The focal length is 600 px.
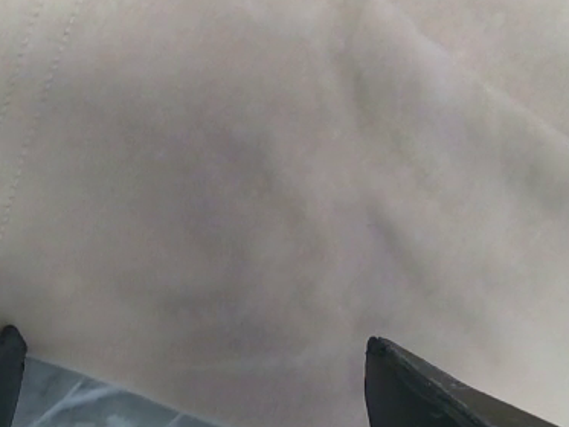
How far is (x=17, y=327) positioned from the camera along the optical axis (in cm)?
14.2

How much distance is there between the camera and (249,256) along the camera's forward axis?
6.11 inches

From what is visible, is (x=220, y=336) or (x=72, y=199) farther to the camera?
(x=220, y=336)

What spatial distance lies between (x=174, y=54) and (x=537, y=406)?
161 millimetres

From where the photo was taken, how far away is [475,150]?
16.5 centimetres

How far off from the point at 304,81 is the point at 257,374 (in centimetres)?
8.0

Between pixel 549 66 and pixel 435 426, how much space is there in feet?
0.345

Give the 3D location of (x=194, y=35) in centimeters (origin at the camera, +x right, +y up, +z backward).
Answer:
(-2.0, 3.9, -13.6)

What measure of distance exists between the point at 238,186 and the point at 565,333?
11.8 cm

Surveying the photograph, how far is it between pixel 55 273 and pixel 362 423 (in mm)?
104

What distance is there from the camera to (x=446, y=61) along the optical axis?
0.510 feet

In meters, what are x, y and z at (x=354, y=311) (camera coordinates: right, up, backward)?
(0.020, -0.028, -0.170)

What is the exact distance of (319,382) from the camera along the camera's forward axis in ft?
0.570

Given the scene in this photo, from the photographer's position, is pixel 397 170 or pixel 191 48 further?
pixel 397 170

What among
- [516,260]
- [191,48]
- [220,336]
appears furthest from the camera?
[516,260]

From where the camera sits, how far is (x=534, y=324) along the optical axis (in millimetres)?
190

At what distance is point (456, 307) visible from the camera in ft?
0.590

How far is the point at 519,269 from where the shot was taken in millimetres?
182

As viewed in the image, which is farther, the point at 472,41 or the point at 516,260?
the point at 516,260

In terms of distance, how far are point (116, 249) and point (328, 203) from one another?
0.181ft

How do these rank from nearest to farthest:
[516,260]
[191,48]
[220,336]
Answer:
[191,48] → [220,336] → [516,260]

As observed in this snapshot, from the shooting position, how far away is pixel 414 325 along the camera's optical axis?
177mm

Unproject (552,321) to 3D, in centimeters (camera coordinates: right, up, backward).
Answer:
(8.3, -3.4, -19.2)
